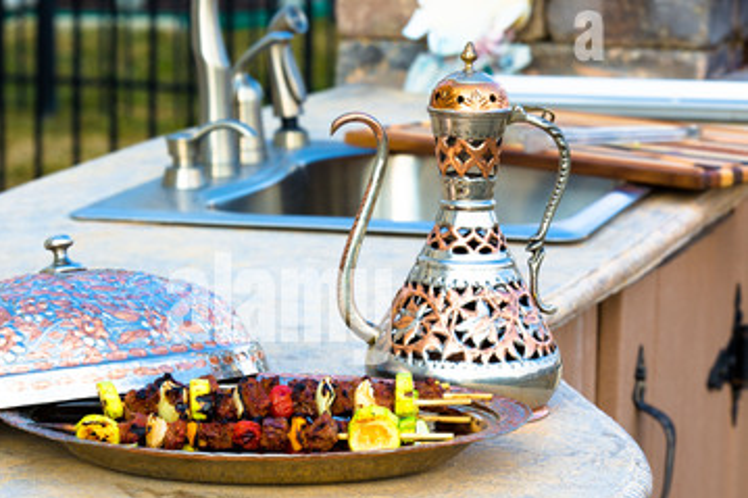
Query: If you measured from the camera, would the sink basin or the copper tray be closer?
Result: The copper tray is nearer the lens.
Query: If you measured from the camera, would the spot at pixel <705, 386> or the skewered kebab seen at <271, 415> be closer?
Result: The skewered kebab seen at <271, 415> is nearer the lens.
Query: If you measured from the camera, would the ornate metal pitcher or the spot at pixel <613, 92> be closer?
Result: The ornate metal pitcher is nearer the lens.
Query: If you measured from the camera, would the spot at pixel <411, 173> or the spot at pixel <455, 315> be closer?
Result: The spot at pixel <455, 315> is nearer the lens.
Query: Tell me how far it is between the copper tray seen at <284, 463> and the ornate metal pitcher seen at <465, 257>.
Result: Close to 23cm.
